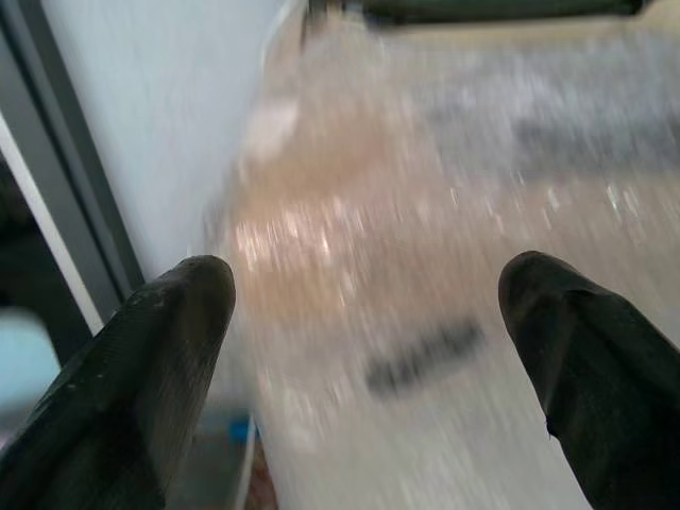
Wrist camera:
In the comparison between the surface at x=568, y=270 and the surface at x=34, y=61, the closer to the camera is the surface at x=568, y=270.
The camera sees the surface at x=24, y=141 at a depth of 61.7 cm.
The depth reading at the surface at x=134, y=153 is 70.1 cm.
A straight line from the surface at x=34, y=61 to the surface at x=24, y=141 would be 11.5 cm long.
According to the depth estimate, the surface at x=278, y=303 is 17.3 cm from the camera.
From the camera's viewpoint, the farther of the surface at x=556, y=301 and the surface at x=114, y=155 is the surface at x=114, y=155.
